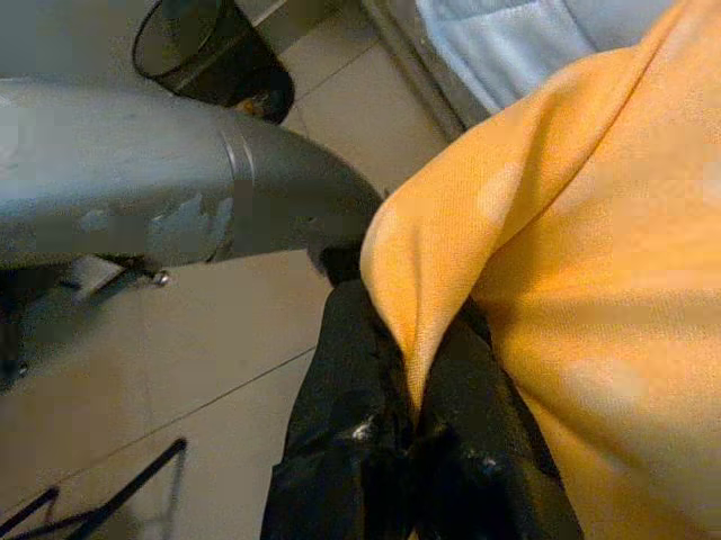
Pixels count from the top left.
> Is the spot at <576, 399> or the spot at <210, 219> the nearer one?
the spot at <576, 399>
> The spot at <570, 168> or the spot at <701, 402>, farther from camera?
the spot at <570, 168>
> Please give distance of the spot at <210, 219> from the spot at <641, 207>.
~9.6 inches
> camera to the spot at <424, 385> distance pls
~2.6 inches
> Depth of the spot at <641, 207> from the viewer?
~2.9 inches
